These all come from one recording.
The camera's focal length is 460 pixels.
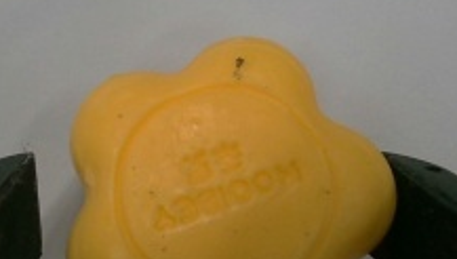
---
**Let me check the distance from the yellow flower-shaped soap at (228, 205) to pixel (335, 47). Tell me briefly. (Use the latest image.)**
They're about 6.7 centimetres apart.

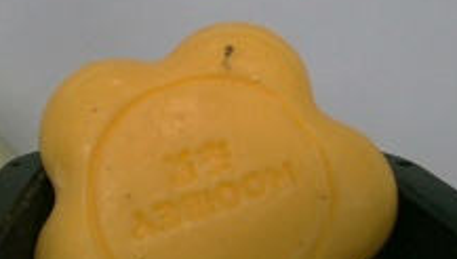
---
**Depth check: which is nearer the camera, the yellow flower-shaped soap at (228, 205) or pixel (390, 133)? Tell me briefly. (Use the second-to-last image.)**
The yellow flower-shaped soap at (228, 205) is closer to the camera.

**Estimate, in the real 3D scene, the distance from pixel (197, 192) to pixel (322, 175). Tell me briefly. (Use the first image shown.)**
Approximately 2.3 centimetres.

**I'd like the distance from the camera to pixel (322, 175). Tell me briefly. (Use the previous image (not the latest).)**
Depth: 8.5 centimetres.

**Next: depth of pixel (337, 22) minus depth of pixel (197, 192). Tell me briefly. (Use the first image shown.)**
by 5.2 centimetres

